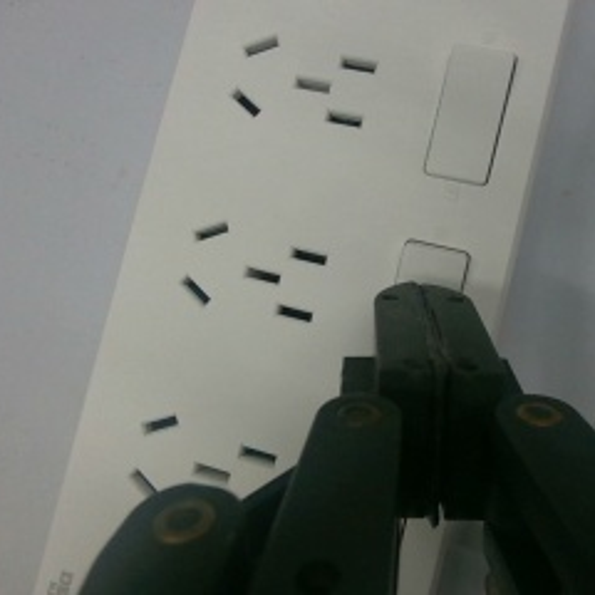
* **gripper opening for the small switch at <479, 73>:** 13 mm.
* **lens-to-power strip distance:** 119 mm.
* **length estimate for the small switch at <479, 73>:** 30 mm.
